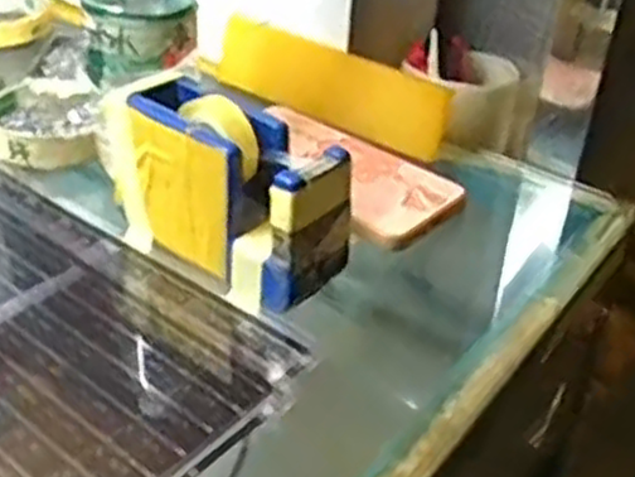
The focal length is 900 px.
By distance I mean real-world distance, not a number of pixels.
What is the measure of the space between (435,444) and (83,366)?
0.540 feet

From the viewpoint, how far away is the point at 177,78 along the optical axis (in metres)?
0.494

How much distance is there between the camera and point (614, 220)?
557 mm

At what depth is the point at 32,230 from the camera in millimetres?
507

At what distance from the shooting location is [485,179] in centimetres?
60.0

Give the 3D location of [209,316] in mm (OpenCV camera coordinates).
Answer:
(-54, 39, 449)

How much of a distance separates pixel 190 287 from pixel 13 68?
355 millimetres

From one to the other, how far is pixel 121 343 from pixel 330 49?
0.289 metres

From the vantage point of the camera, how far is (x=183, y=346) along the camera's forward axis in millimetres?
428

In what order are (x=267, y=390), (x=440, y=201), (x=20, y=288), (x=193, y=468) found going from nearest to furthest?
(x=193, y=468)
(x=267, y=390)
(x=20, y=288)
(x=440, y=201)

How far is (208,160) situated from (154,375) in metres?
0.106

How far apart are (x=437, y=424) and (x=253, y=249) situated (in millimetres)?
126

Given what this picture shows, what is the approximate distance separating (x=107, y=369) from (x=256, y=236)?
9.7cm

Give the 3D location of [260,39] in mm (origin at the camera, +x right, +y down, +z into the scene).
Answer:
(-42, -146, 657)

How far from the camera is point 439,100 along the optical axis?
59.5 centimetres

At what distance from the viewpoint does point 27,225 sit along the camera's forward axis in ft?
1.673

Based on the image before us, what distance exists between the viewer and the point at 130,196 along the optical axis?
49.9 cm

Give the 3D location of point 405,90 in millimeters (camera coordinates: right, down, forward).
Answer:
(59, -100, 602)

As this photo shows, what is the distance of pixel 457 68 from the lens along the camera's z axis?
672 mm

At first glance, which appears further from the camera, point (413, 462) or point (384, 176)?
point (384, 176)

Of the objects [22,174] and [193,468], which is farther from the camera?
[22,174]

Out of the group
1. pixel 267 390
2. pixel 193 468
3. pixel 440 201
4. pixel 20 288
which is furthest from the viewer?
pixel 440 201

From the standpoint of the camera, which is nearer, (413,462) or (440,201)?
(413,462)
